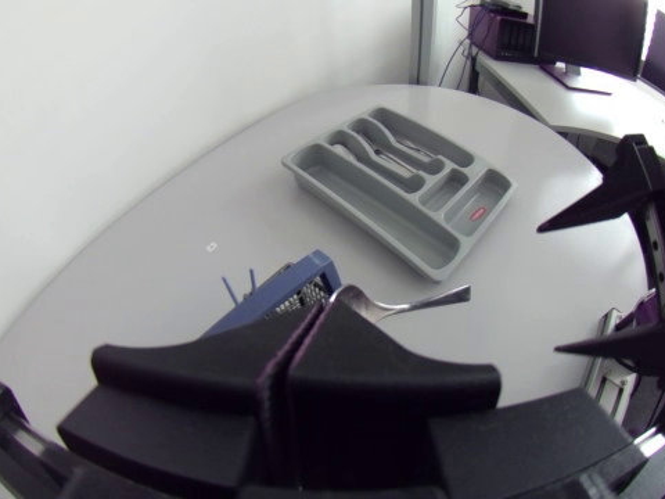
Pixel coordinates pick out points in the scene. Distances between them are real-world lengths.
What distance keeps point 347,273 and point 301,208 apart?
0.162m

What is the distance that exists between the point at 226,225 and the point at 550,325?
0.571 meters

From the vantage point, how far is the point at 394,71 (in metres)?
1.109

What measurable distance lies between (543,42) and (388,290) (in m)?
1.049

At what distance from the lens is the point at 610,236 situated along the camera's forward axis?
1.477ft

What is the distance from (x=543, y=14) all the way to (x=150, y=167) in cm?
128.9

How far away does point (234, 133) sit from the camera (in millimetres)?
752

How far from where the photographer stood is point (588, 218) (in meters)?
0.126

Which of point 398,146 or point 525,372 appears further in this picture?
point 398,146

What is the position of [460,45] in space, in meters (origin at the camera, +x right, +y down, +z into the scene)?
(0.594, -0.938, 1.143)

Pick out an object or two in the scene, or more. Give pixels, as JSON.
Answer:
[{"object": "spoon", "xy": [431, 300]}]

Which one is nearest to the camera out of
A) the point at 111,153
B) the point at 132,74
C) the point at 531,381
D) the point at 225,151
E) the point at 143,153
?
the point at 531,381

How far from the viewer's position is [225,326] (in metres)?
0.200

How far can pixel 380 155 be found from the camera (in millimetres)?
617

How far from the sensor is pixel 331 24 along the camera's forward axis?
75.5cm

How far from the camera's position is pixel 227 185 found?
24.50 inches

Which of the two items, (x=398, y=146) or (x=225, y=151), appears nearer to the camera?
(x=398, y=146)

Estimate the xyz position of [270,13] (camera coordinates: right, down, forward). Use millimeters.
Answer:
(-158, -576, 603)
